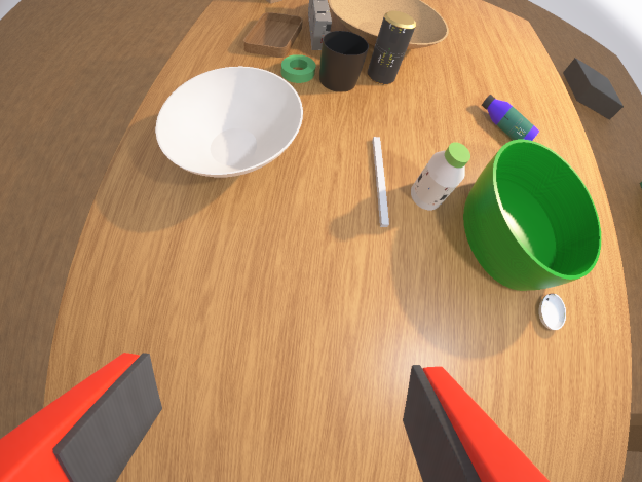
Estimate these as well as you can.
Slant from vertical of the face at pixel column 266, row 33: 90 degrees
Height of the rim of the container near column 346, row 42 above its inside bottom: 3 inches
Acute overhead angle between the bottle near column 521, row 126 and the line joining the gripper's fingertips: 44 degrees
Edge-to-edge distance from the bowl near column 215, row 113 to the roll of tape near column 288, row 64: 3 inches
